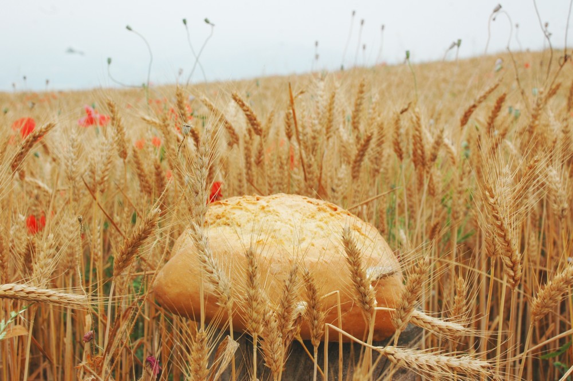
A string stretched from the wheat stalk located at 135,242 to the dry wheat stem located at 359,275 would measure 22 cm.
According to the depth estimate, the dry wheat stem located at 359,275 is 52 cm from the camera.
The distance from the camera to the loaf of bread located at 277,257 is 66 cm.
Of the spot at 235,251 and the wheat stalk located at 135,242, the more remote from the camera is the spot at 235,251.
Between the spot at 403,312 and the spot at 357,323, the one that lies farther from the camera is the spot at 357,323.
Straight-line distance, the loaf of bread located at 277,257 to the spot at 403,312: 18 cm.
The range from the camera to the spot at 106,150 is 74 cm.
